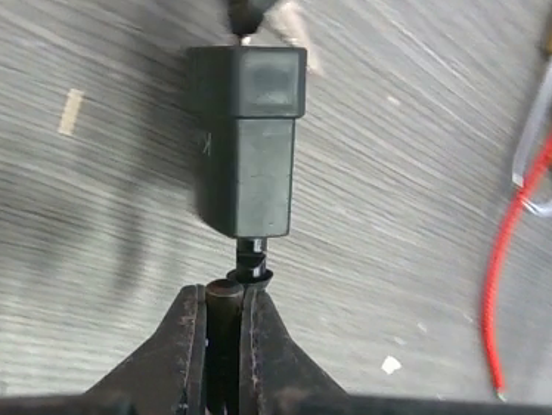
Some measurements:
### Estimate how far from the lens point (431, 55) is. (in m) Round it. Leave out the unit.
0.27

### Estimate depth: point (549, 0). (in m) Round it. Leave out the unit.
0.32

### Looking at this photo, what's the depth of point (140, 316), in m? Round it. Leave out the unit.
0.19

### How far is point (549, 0) to point (318, 200), in m? Round it. Leave out the unit.
0.19

### Can you tell me whether point (43, 206) or point (266, 68) is closer to the camera?
point (266, 68)

